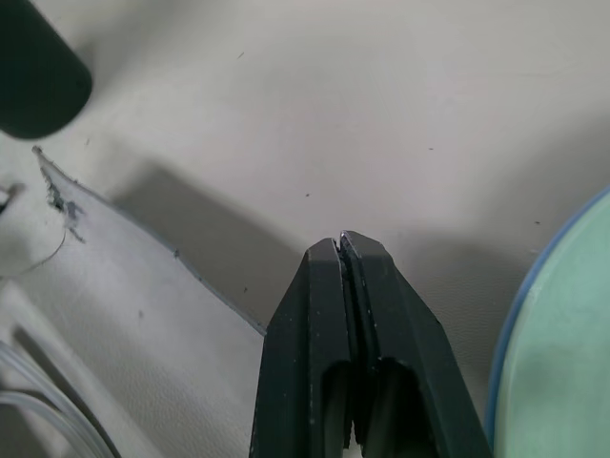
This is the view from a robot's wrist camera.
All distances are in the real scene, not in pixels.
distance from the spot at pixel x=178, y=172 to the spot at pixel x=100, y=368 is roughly 9.1 centimeters
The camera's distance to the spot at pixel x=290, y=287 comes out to 7.6 centimeters.
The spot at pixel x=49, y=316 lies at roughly 16.4 centimeters from the camera.
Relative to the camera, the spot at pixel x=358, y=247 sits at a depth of 8.3 centimeters.
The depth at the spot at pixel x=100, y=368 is 14.7 centimeters.
